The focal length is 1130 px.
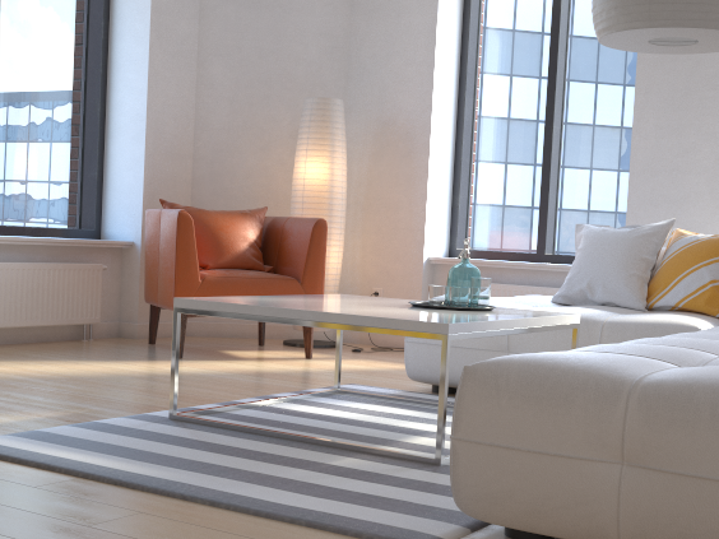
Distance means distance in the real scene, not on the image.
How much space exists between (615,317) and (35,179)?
147 inches

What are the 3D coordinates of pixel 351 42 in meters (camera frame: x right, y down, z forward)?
(-0.06, -1.49, 7.51)

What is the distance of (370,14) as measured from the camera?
7.43 m

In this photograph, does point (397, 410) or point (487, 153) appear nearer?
point (397, 410)

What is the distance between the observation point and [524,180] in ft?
24.1

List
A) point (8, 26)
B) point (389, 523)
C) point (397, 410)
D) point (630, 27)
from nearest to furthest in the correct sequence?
point (389, 523), point (630, 27), point (397, 410), point (8, 26)

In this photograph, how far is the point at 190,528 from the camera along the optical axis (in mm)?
2576

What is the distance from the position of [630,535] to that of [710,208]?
13.7ft

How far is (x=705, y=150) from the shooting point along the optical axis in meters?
6.28

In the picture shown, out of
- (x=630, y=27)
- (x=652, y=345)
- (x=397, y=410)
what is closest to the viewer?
(x=652, y=345)

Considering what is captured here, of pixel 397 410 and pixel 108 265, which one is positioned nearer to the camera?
pixel 397 410

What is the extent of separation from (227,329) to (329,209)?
3.60 feet

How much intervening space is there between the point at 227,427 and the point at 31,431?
651mm

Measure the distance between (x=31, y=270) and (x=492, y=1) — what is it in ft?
11.3

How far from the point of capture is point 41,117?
682 centimetres

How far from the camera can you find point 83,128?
7113 millimetres

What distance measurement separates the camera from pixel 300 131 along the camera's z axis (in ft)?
23.2

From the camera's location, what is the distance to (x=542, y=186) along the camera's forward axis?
7.15m

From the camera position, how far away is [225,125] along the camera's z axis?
24.1 ft

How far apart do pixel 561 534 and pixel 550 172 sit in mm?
4837

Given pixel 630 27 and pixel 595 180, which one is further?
pixel 595 180

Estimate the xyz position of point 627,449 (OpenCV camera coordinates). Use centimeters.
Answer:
(57, 38, 241)

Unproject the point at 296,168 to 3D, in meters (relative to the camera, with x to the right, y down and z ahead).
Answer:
(-0.39, -0.62, 7.06)
